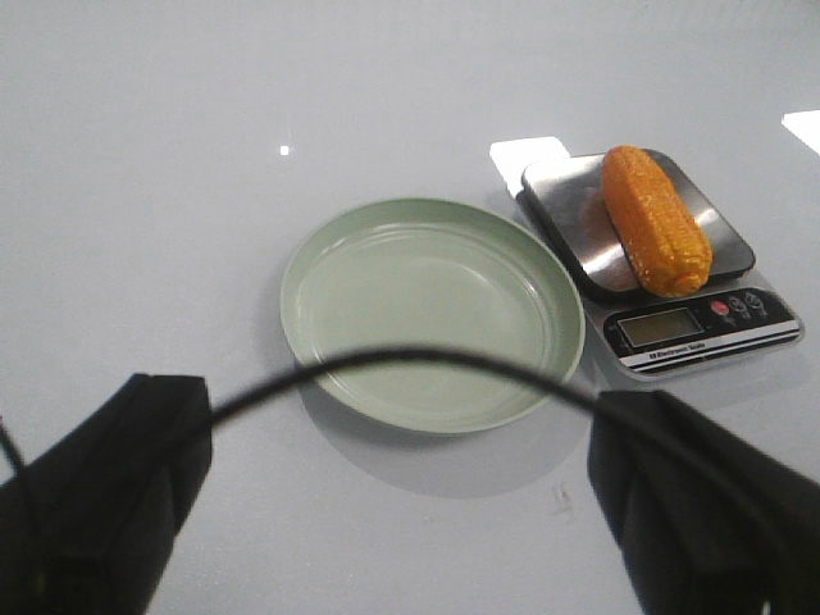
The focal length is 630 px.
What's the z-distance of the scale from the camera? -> 41.1 cm
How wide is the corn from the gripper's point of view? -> 4.7 cm
